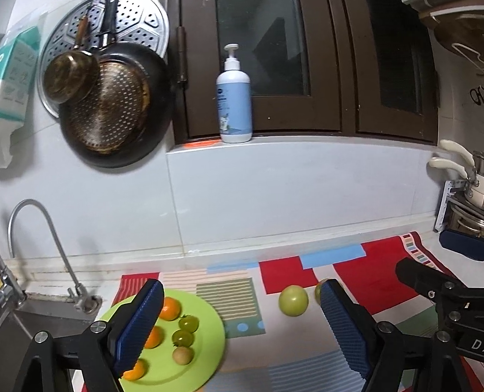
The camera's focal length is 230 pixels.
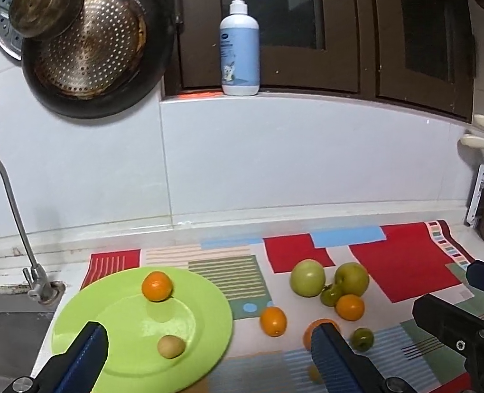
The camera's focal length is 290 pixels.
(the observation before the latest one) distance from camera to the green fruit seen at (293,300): 30.7 cm
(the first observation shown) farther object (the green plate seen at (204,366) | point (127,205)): point (127,205)
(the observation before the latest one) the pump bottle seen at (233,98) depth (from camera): 36.5 cm
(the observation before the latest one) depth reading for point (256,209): 43.1 cm
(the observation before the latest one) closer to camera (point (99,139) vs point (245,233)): point (99,139)
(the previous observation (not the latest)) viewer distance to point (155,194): 39.5 cm
